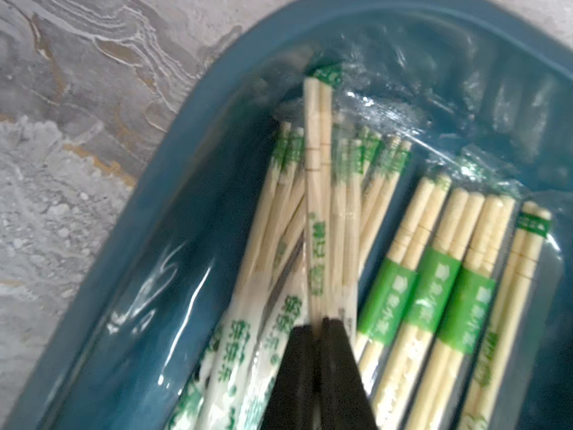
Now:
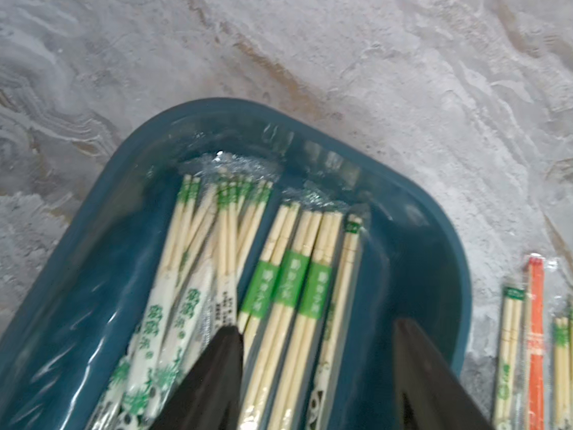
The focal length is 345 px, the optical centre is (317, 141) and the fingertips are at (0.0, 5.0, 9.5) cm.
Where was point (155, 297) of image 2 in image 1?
[238, 308]
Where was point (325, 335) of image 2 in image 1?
[479, 376]
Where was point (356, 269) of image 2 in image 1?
[536, 288]
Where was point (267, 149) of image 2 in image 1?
[407, 85]
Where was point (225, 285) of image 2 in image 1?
[342, 299]
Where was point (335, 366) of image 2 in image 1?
[494, 424]
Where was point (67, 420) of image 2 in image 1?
out of view
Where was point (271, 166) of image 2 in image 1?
[411, 116]
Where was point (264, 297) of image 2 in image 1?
[392, 315]
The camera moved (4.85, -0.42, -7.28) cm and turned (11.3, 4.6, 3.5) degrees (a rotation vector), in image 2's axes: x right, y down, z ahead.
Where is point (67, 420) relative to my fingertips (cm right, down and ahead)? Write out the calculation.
In image 1: out of view, so can't triangulate
Estimated depth ~ 15.9 cm
Right of the camera ~ -11.6 cm
Down from the camera ~ 12.1 cm
Offset = (right, down, depth) - fingertips = (-11.6, 12.1, 15.9) - (0.0, 5.0, 9.5) = (-11.6, 7.1, 6.4) cm
Would the fingertips close on that exact spot? no
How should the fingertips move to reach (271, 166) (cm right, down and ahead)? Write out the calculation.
In image 1: (411, 116)
Lens distortion: small
With the camera's turn undone = (411, 116) rotated by (-11.3, -4.6, -3.5) degrees = (382, 179)
Shift in x = 382 - 271 = 111 px
Pixels from centre = 382 - 317 = 65 px
Depth = (focal length * move right - pixels from centre * move ahead) / shift = (345 * 4.85 - 65 * (-7.28)) / 111 = (1673.25 - (-473.2)) / 111 = 2146.45 / 111 = 19.3 cm
Right of the camera = (x - centre x) * depth / focal length = (271 - 317) * 19.3 / 345 = -2.6 cm
Down from the camera = (y - centre y) * depth / focal length = (166 - 141) * 19.3 / 345 = 1.4 cm
Offset = (right, down, depth) - fingertips = (-2.6, 1.4, 19.3) - (0.0, 5.0, 9.5) = (-2.6, -3.6, 9.8) cm
Would the fingertips close on that exact spot? no
